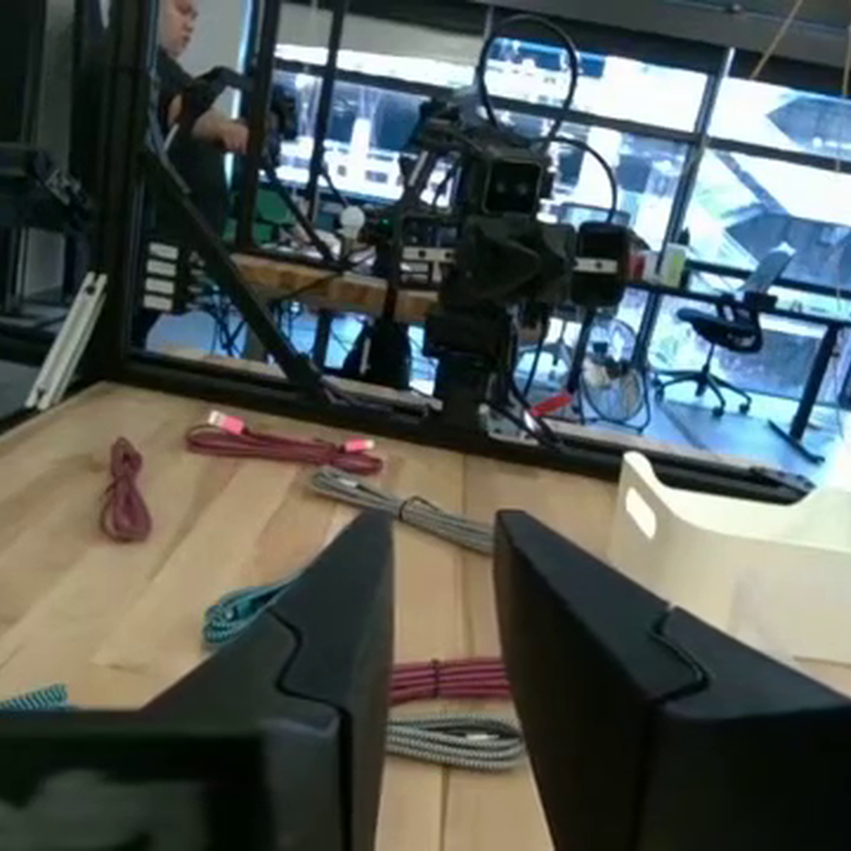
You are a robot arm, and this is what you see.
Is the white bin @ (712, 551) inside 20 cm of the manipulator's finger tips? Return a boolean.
false
